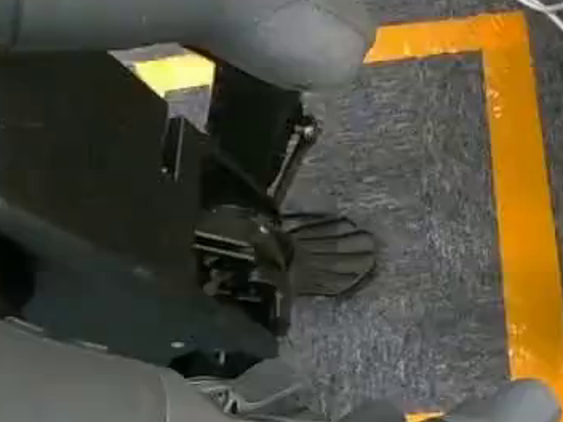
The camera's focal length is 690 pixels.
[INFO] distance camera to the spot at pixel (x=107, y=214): 27.4 cm.
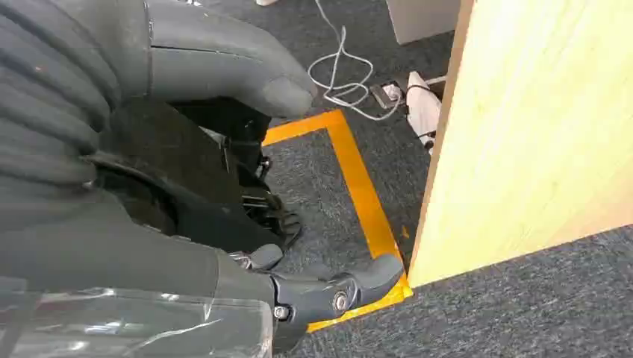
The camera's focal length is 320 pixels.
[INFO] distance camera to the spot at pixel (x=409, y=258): 74.7 cm.
